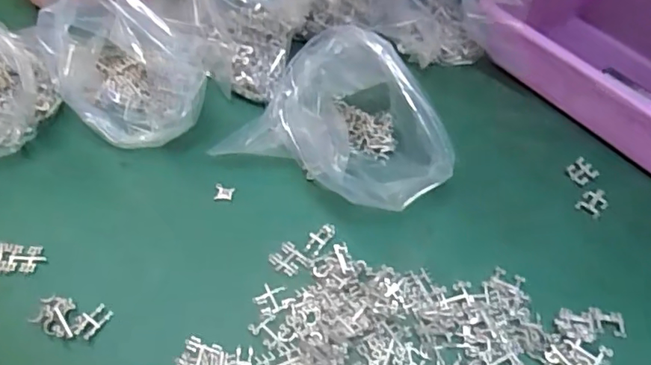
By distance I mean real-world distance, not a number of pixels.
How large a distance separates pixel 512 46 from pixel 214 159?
1.049ft

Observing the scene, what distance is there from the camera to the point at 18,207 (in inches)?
19.43

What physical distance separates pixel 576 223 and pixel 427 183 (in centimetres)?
15.0

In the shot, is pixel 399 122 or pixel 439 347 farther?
pixel 399 122

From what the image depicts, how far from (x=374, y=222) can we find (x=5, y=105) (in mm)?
373

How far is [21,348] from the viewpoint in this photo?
1.313 ft

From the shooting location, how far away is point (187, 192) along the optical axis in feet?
1.674

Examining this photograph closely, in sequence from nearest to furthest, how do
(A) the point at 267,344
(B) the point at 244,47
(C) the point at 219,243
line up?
(A) the point at 267,344, (C) the point at 219,243, (B) the point at 244,47

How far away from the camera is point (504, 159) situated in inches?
22.02

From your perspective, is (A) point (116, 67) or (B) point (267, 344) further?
(A) point (116, 67)

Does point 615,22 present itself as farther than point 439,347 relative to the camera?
Yes

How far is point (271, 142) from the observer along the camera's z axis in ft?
1.736

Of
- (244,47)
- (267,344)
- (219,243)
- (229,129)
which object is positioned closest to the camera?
(267,344)

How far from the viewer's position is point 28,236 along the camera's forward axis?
470 millimetres

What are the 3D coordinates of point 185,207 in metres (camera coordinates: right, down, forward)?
(-0.126, 0.022, 0.502)

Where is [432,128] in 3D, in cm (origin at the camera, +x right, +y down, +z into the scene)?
(9.1, -4.6, 48.1)

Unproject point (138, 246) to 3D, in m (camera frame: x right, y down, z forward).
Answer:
(-0.160, 0.055, 0.474)

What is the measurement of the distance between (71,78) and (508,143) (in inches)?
16.73

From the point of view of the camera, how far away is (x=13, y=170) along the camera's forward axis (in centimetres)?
51.7

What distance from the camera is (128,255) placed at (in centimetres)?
46.6

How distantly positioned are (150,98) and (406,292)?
0.320 metres

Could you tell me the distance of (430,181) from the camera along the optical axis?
1.571 ft

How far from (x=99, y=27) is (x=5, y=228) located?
0.201m
